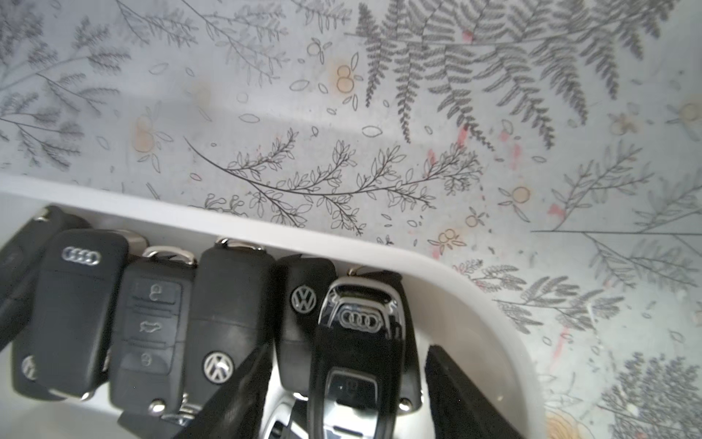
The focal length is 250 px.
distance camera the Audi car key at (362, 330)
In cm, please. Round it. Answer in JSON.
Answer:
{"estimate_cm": 10}
